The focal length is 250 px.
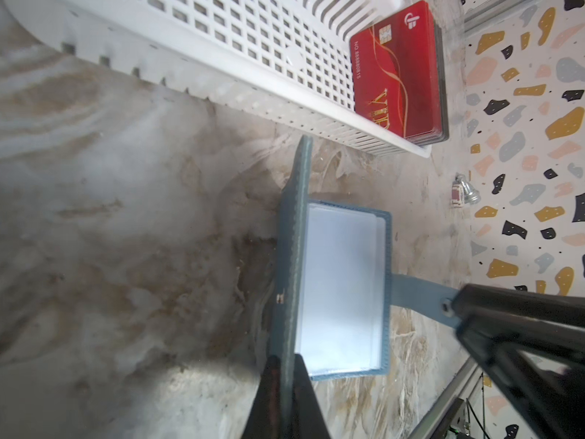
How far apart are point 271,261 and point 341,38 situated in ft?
0.58

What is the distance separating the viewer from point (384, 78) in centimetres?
19.7

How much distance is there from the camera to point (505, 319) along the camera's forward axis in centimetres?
10.2

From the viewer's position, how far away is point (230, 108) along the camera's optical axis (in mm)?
128

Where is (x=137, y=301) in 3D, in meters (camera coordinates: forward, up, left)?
(0.092, -0.030, 0.060)

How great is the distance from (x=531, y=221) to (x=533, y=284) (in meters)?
0.12

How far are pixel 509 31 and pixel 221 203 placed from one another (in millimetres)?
809

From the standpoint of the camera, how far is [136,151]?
0.314 feet

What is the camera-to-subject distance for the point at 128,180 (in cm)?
9.3

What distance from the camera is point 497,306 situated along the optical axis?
0.11 metres

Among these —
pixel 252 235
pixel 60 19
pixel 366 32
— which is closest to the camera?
pixel 60 19

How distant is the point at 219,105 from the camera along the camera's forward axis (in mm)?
123

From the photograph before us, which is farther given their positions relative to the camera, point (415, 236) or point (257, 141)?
point (415, 236)

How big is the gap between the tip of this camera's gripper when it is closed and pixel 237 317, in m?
0.04

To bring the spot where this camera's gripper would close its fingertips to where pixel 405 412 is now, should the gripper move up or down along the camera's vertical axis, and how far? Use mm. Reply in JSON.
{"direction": "down", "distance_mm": 136}

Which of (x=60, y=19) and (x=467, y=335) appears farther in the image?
(x=467, y=335)

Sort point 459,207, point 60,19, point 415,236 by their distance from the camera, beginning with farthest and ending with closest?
1. point 459,207
2. point 415,236
3. point 60,19

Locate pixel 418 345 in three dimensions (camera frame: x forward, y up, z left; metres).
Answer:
(0.294, -0.141, -0.150)

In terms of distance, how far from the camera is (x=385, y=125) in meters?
0.20

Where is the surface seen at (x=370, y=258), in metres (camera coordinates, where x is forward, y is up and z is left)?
(0.163, -0.025, -0.051)

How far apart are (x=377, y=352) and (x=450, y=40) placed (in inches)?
22.53

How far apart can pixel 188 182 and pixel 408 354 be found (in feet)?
0.93

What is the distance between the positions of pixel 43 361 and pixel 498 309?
174 mm

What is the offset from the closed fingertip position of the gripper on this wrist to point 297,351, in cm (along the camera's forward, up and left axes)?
(4.0, -1.2, -0.6)

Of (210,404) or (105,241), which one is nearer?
(105,241)

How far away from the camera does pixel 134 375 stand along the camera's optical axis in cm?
8.9

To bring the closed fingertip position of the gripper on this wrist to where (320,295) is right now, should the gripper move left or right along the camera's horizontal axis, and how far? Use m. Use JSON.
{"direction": "right", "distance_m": 0.020}
